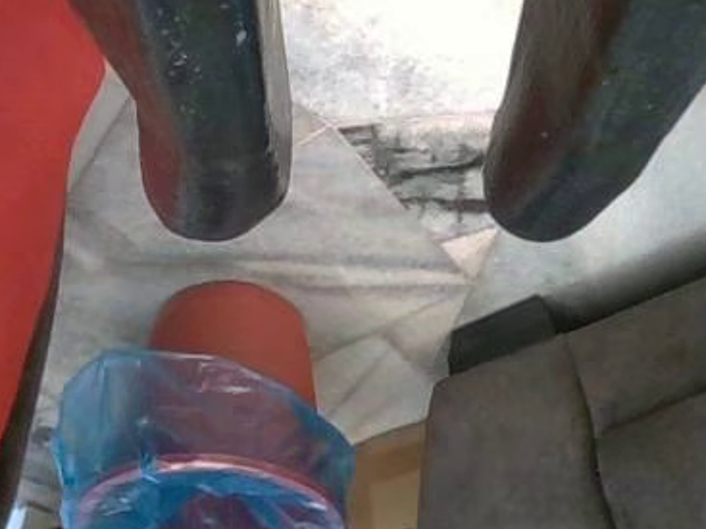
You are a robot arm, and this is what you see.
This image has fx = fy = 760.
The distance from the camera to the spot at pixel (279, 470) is 72.3cm.
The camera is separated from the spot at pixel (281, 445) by 73.7cm.
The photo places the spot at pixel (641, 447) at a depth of 71.3cm.
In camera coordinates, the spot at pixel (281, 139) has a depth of 8.5cm.
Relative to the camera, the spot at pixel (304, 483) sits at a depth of 73.5cm.
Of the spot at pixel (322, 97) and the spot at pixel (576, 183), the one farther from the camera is the spot at pixel (322, 97).
